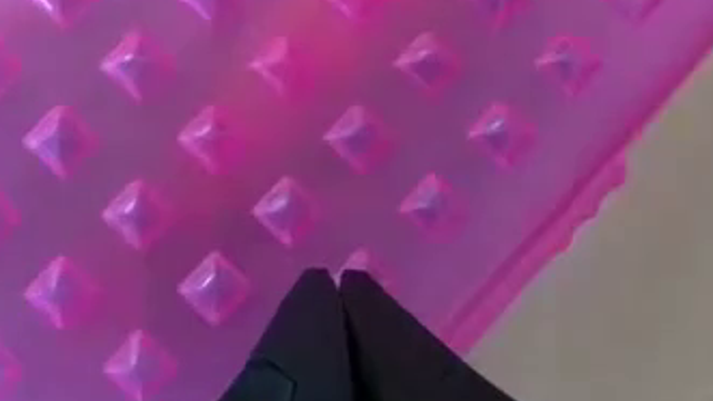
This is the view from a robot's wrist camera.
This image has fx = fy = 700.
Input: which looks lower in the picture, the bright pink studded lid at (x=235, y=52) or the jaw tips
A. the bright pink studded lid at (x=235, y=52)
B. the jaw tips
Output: B.
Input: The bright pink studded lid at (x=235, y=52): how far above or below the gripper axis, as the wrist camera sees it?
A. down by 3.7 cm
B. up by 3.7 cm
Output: B.
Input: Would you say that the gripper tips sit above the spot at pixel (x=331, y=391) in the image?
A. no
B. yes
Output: B.
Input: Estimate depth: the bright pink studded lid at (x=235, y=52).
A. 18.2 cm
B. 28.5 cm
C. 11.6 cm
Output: C.
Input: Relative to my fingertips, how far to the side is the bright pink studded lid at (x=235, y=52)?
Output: left by 1.8 cm
